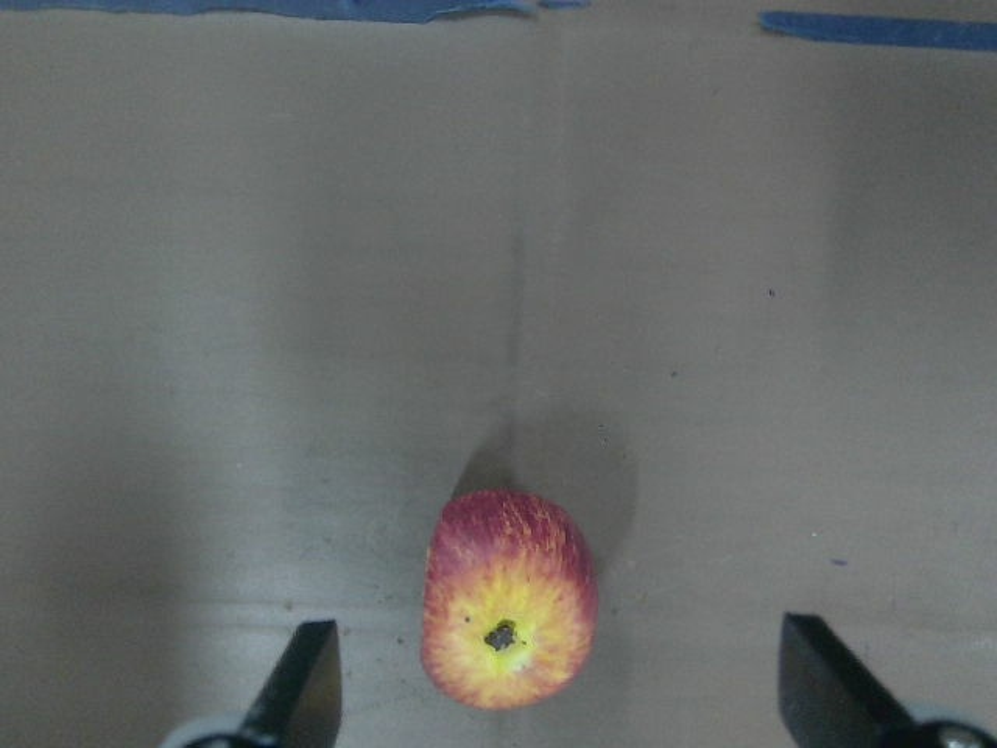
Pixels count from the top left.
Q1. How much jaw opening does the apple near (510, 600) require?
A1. Roughly 57 mm.

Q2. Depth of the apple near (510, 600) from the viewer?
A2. 228 mm or so.

